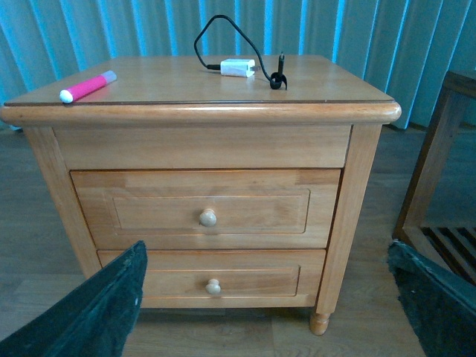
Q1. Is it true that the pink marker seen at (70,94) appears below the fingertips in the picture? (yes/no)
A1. No.

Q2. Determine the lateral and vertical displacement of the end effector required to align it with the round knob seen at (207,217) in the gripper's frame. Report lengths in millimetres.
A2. The gripper should go 54 mm to the left and 186 mm down.

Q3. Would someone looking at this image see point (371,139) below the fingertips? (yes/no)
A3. No.

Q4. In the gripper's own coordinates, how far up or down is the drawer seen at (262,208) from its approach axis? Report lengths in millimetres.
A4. The TCP, moving up or down in gripper coordinates to center on the drawer seen at (262,208), needs to go 181 mm down.

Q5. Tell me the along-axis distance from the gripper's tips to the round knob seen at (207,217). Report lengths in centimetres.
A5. Approximately 26.6 cm.

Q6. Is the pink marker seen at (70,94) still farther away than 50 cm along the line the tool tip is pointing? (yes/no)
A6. no

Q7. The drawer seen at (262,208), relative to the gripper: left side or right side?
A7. Right, judging by the image.

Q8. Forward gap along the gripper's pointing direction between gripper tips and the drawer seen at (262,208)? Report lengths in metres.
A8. Approximately 0.280 m.

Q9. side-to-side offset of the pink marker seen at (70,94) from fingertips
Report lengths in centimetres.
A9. About 20.4 cm to the left.

